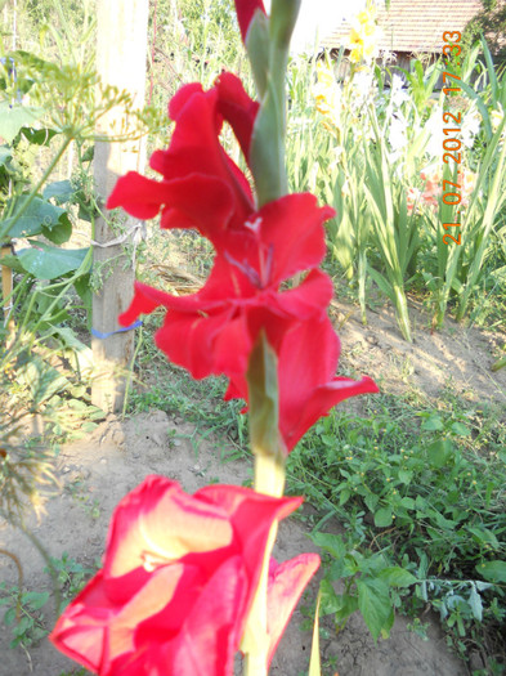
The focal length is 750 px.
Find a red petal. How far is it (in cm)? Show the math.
Pixel: (201, 148)
Edges: (173, 99), (240, 220)
Apparent span = sqrt((240 - 173)**2 + (220 - 99)**2) = 138 px
Real span ~ 6.6 cm
Depth = focal length * real span / apparent span = 750 * 6.6 / 138 = 35.9 cm
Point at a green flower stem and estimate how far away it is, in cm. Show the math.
Pixel: (262, 350)
Edges: (262, 675), (277, 0)
Apparent span = sqrt((277 - 262)**2 + (675 - 0)**2) = 675 px
Real span ~ 32.4 cm
Depth = focal length * real span / apparent span = 750 * 32.4 / 675 = 36.0 cm
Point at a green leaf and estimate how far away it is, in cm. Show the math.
Pixel: (50, 260)
Edges: (19, 260), (84, 258)
Apparent span = sqrt((84 - 19)**2 + (260 - 258)**2) = 65 px
Real span ~ 7.9 cm
Depth = focal length * real span / apparent span = 750 * 7.9 / 65 = 91.2 cm
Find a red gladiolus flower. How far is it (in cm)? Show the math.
Pixel: (246, 291)
Edges: (169, 356), (331, 214)
Apparent span = sqrt((331 - 169)**2 + (356 - 214)**2) = 215 px
Real span ~ 10.0 cm
Depth = focal length * real span / apparent span = 750 * 10.0 / 215 = 34.9 cm
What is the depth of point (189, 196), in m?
0.357
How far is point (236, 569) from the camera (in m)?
0.337
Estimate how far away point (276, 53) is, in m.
0.359
